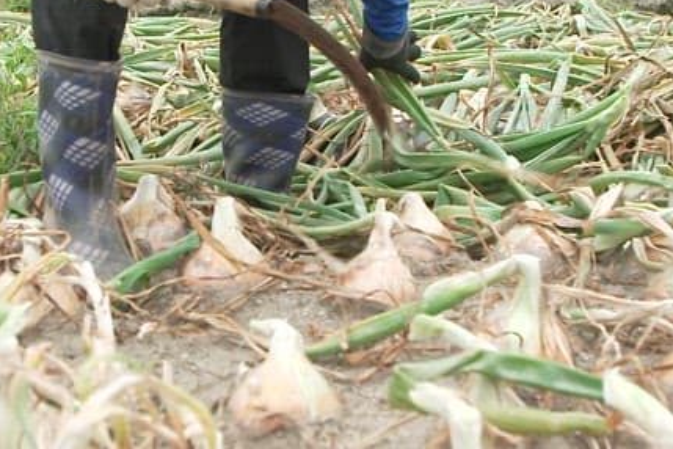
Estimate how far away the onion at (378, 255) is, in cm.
122.2
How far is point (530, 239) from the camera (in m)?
1.308
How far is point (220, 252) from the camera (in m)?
1.292
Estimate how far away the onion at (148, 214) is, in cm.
142.1
